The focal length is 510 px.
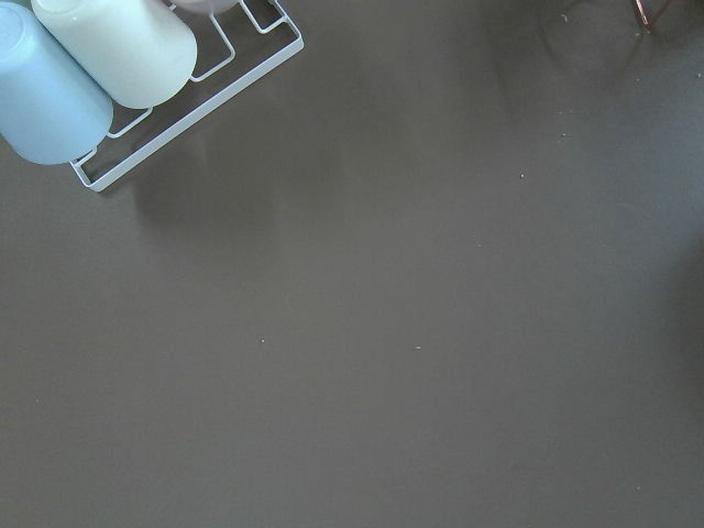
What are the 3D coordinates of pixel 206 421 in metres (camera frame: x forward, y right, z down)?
(0.405, -0.115, 0.123)

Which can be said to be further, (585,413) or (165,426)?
(165,426)

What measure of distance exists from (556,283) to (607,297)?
1.55 inches

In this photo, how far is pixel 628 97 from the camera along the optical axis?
416 mm

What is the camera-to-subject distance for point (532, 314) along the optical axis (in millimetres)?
394

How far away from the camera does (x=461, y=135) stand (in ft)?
1.393

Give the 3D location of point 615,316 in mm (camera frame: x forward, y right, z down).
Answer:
(387, 200, 38)

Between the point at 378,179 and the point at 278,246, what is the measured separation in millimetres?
100

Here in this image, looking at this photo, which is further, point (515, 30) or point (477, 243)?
point (515, 30)

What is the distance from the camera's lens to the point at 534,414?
38.1cm

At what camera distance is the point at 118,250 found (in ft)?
1.435

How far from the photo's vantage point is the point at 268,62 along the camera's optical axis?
1.451 feet

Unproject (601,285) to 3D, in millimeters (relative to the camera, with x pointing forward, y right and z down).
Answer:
(392, 191, 15)

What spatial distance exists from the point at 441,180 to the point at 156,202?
24.4cm

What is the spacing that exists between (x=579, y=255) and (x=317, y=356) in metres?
0.220

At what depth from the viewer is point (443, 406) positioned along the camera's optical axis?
38.8cm

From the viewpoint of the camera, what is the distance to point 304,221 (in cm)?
42.5

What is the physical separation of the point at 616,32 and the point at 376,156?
0.227 meters

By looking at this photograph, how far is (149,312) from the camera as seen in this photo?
42.5 cm

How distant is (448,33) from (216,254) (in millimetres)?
275

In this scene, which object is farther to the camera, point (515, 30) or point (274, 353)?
point (515, 30)
